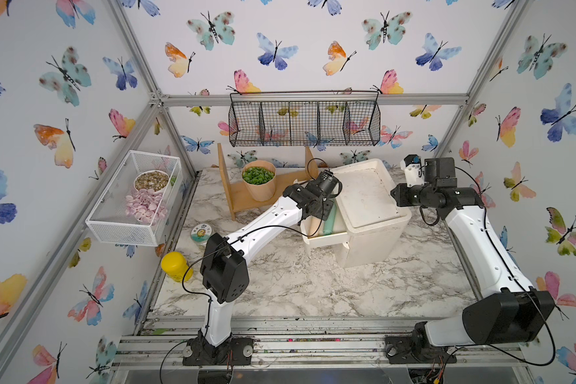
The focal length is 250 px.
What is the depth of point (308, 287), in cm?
88.2
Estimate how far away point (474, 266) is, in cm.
48.0
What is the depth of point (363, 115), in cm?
98.3
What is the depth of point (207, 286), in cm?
54.5
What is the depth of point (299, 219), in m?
0.602
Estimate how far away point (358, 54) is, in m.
0.861
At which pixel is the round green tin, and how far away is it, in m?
(201, 233), 0.921 m
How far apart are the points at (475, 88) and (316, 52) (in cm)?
59.7
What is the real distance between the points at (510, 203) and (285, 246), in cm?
76.4
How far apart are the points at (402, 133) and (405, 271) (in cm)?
59.3
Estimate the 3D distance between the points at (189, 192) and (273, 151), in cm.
45.7
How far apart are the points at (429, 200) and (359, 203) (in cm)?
24.1
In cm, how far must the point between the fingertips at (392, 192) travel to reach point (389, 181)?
4.0
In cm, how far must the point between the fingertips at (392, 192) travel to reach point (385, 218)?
10.4
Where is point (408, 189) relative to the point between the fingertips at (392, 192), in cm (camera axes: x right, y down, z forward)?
0.5, -0.4, -10.9
